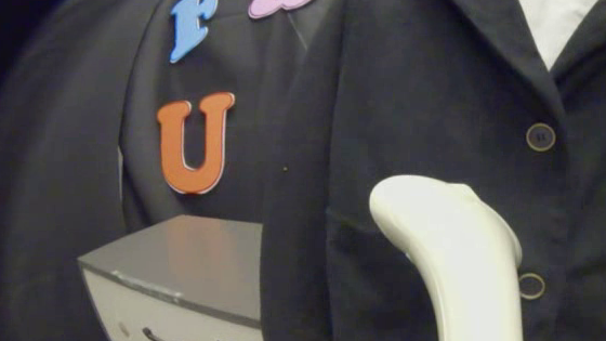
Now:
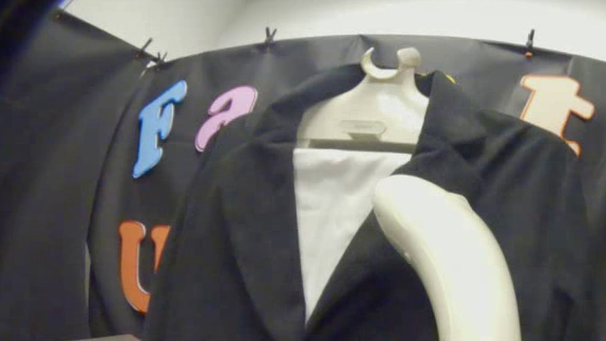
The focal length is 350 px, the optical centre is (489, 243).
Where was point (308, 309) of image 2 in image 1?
[547, 65]
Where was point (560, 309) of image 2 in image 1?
out of view
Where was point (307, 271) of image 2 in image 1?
[537, 36]
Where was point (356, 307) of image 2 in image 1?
[597, 64]
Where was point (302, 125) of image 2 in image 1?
out of view
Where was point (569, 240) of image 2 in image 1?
out of view
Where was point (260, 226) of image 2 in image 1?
out of view
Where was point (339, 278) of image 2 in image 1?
[584, 38]
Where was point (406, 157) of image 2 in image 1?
out of view
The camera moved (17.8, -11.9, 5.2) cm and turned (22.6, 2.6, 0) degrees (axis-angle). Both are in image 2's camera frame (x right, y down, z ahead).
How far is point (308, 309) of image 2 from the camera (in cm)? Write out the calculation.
Same point in image 1: (547, 65)
Lens distortion: too large to triangulate
Estimated depth ~ 24.9 cm
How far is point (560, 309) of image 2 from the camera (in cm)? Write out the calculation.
Same point in image 1: out of view, so can't triangulate
Estimated depth ~ 26.2 cm
